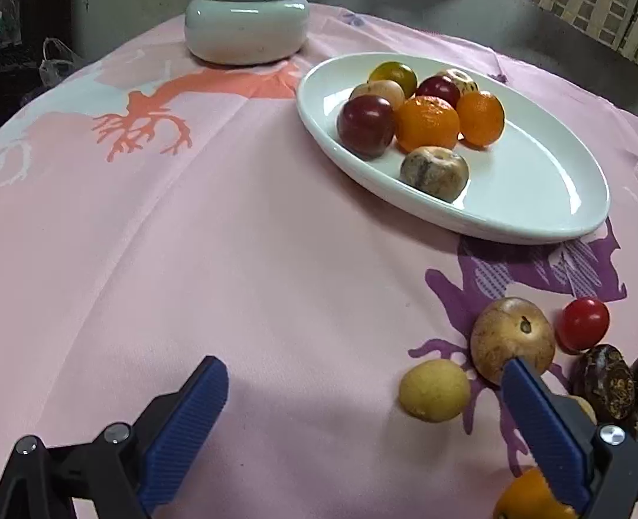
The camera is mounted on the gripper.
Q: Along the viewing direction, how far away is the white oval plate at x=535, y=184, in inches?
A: 9.6
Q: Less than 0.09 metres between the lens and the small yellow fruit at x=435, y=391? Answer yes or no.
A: no
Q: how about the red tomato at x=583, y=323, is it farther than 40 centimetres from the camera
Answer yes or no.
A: no
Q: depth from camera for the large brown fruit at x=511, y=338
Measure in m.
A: 0.132
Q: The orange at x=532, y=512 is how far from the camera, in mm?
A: 85
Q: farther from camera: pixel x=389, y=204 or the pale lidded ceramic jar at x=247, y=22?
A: pale lidded ceramic jar at x=247, y=22
